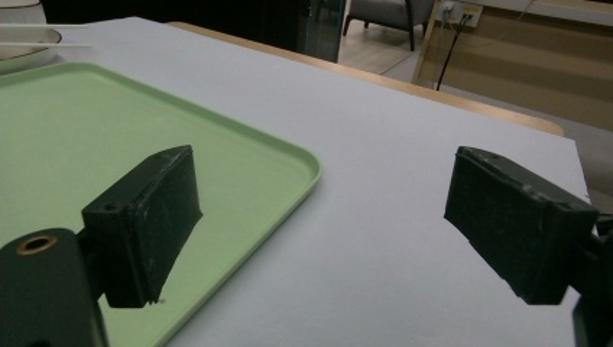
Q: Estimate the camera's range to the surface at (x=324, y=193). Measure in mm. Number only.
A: 258
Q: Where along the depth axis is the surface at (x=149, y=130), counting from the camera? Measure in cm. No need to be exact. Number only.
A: 30
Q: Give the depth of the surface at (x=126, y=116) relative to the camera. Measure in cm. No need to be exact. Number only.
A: 32
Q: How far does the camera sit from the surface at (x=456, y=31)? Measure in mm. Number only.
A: 1289
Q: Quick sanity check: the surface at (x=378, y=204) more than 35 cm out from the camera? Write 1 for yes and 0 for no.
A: 0
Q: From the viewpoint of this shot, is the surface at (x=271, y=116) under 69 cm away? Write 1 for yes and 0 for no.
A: 1
